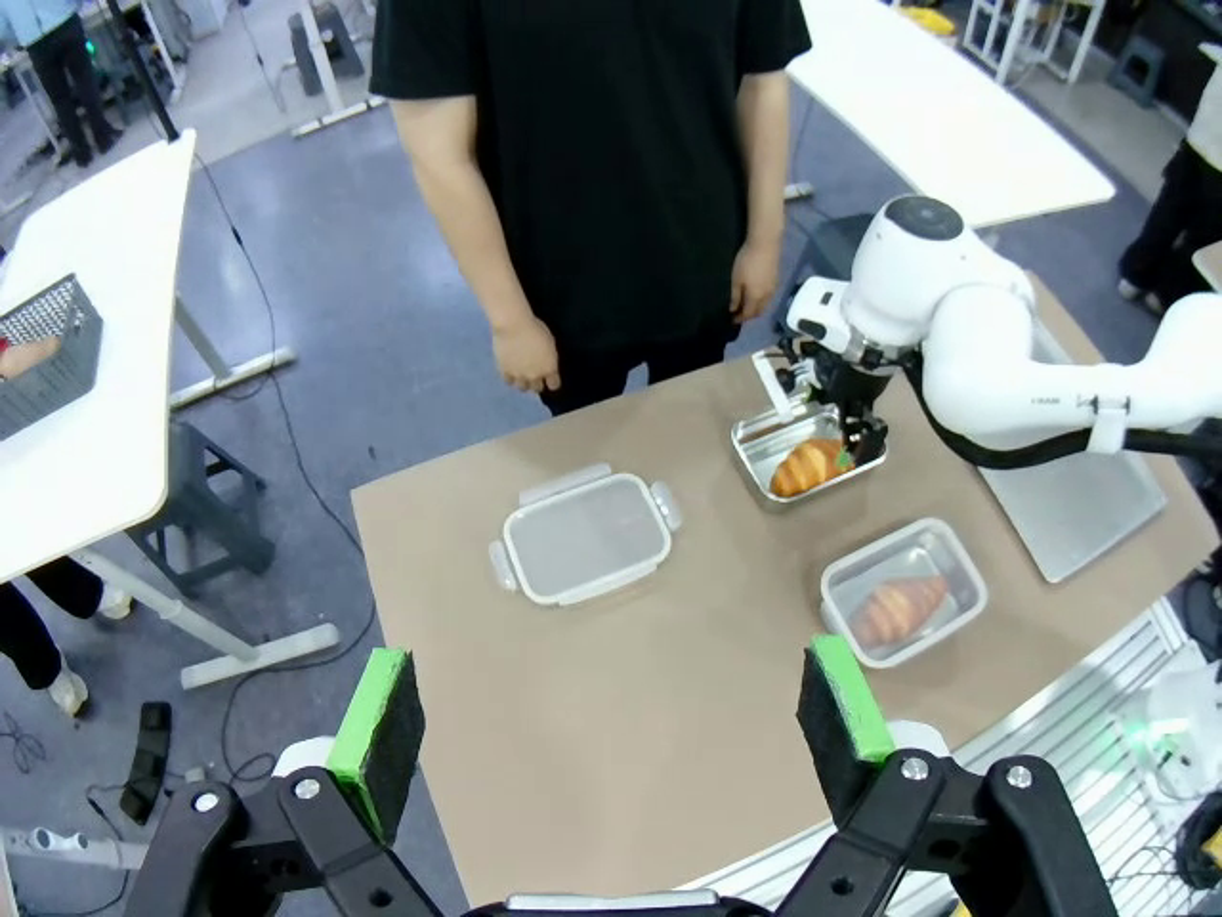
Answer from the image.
Should a gripper that must stay clear of the lid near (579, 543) avoid moving right from the croissant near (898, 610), as seen by the camera? -> no
Suppose the lid is to be moved into the croissant's column of the photo. Is the needed shift toward the right? -> yes
